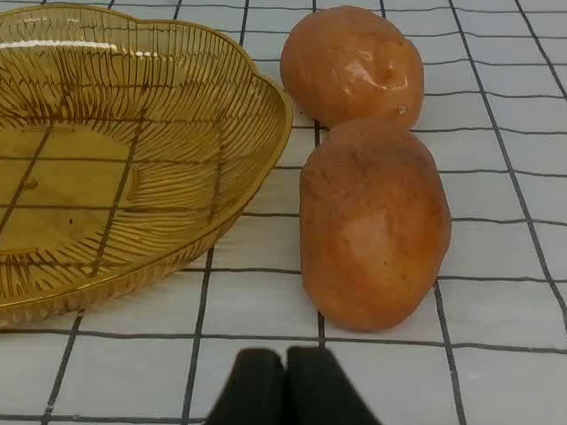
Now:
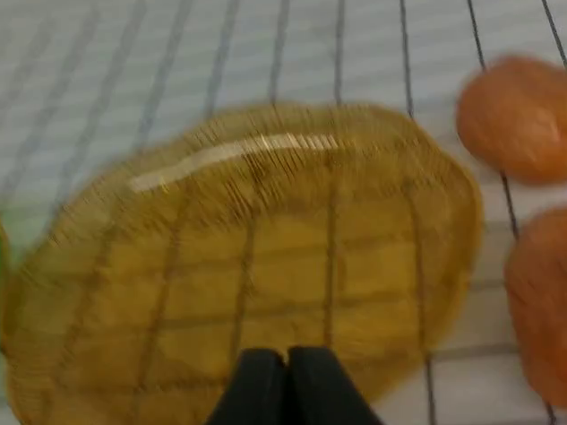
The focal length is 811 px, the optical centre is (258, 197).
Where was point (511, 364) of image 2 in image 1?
[293, 283]
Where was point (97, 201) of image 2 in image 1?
out of view
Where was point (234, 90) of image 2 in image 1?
hidden
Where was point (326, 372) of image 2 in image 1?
on the gripper
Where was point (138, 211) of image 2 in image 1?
out of view
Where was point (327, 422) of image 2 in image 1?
on the gripper
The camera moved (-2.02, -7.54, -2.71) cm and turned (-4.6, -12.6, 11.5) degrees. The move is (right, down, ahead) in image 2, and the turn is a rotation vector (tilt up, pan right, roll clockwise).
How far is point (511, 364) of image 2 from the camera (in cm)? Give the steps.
Same point in image 1: (293, 283)
Lens distortion: small
Corrected for the turn = (293, 283) rotated by (4.6, 12.6, -11.5) degrees = (485, 192)
Disparity in y = 192 − 364 = -172 px
Pixels from centre = 192 − 197 = -5 px
Depth = (focal length × move down − pixels from centre × move ahead) ÷ disparity = (811 × (-7.54) − (-5) × (-2.71)) ÷ (-172) = (-6114.94 − 13.55) ÷ (-172) = -6128.49 ÷ (-172) = 35.6 cm
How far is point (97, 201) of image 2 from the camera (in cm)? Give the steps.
Same point in image 1: out of view, so can't triangulate
Depth ≈ 48.8 cm
